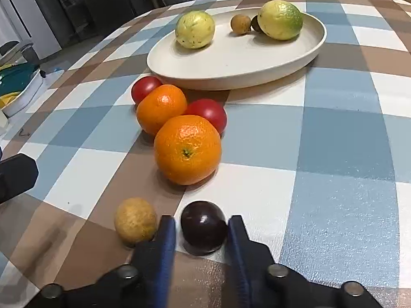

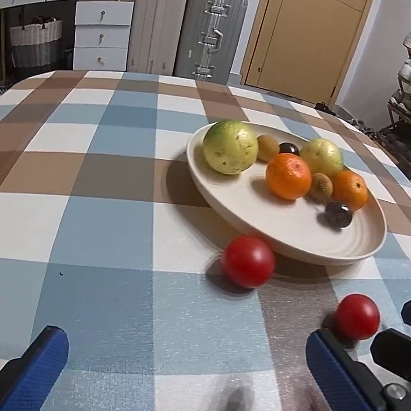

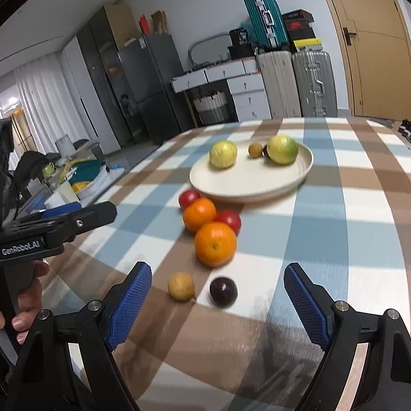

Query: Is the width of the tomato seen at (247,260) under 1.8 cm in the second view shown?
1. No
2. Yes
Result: 1. No
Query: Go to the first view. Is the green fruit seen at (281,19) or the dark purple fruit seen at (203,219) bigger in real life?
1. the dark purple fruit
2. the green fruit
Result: 2. the green fruit
